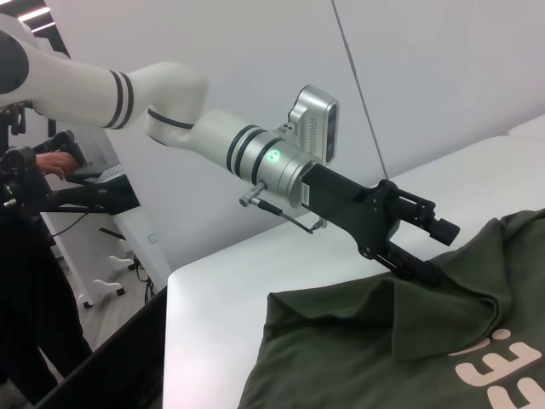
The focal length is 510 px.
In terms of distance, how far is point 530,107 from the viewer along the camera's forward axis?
2.930 feet

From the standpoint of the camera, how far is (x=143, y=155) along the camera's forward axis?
83.3 centimetres

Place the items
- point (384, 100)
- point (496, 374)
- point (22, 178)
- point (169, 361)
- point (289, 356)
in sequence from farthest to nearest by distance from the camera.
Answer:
1. point (22, 178)
2. point (384, 100)
3. point (169, 361)
4. point (289, 356)
5. point (496, 374)

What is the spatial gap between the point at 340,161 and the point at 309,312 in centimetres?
43.7

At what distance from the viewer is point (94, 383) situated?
0.67 meters

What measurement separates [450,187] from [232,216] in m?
0.35

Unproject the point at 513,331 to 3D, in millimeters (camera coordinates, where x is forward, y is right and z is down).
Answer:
(386, 175, 93)

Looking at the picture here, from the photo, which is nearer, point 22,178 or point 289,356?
point 289,356

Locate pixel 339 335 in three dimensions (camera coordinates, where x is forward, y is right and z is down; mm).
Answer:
(463, 55, 115)

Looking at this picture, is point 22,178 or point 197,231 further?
point 22,178

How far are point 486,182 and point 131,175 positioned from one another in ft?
1.76

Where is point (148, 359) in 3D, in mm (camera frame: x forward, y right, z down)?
(725, -180, 213)

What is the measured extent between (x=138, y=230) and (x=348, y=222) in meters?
1.32

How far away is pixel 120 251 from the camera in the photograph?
384.4 centimetres

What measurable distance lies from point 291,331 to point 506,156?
45.6cm

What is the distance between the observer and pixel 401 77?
85.4 centimetres

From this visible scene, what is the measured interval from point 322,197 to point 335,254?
6.79 inches

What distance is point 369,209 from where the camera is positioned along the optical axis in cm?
47.6

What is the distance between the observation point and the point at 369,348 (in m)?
0.43

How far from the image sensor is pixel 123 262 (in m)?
3.77

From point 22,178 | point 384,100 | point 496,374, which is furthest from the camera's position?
point 22,178

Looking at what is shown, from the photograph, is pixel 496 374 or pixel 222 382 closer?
pixel 496 374

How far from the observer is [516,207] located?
59.0cm
